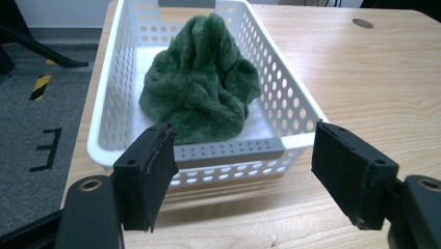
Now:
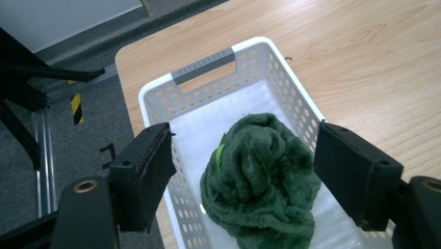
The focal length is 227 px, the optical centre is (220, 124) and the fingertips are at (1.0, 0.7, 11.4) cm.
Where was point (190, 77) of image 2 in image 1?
[174, 5]
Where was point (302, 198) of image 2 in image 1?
[238, 95]
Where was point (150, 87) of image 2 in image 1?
out of view
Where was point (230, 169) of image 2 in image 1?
[181, 41]
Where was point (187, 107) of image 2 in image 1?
[159, 40]
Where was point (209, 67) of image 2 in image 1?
[192, 3]
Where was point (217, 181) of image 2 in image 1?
[165, 53]
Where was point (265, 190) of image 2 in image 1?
[206, 63]
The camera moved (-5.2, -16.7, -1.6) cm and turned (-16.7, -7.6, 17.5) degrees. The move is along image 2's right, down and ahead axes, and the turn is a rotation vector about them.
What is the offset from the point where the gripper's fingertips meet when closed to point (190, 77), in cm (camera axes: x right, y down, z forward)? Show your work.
Match in image 1: (174, 5)
Lens distortion: small
With the camera's turn undone = (174, 5) rotated by (16.7, 7.6, -17.5) degrees = (147, -70)
Parallax in y = -70 - 77 = -147 px
Pixels from centre = -70 - 124 = -194 px
Depth = (focal length * move down - pixels from centre * move ahead) / parallax = (227 * (-16.7) - (-194) * (-1.6)) / (-147) = (-3790.9 - 310.4) / (-147) = -4101.3 / (-147) = 27.9 cm
Right of the camera = (x - centre x) * depth / focal length = (190 - 220) * 27.9 / 227 = -3.7 cm
Down from the camera = (y - centre y) * depth / focal length = (77 - 124) * 27.9 / 227 = -5.8 cm
Offset = (right, down, depth) - fingertips = (-3.7, -5.8, 27.9) - (1.0, 0.7, 11.4) = (-4.7, -6.5, 16.5) cm
Between the fingers? no
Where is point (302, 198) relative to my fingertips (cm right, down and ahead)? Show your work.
Match in image 1: (238, 95)
Lens distortion: small
With the camera's turn undone = (238, 95) rotated by (16.7, 7.6, -17.5) degrees = (250, 13)
Parallax in y = 13 - 198 = -185 px
Pixels from centre = 13 - 124 = -111 px
Depth = (focal length * move down - pixels from centre * move ahead) / parallax = (227 * (-16.7) - (-111) * (-1.6)) / (-185) = (-3790.9 - 177.6) / (-185) = -3968.5 / (-185) = 21.5 cm
Right of the camera = (x - centre x) * depth / focal length = (302 - 220) * 21.5 / 227 = 7.8 cm
Down from the camera = (y - centre y) * depth / focal length = (198 - 124) * 21.5 / 227 = 7.0 cm
Offset = (right, down, depth) - fingertips = (7.8, 7.0, 21.5) - (1.0, 0.7, 11.4) = (6.8, 6.3, 10.1) cm
Between the fingers? no
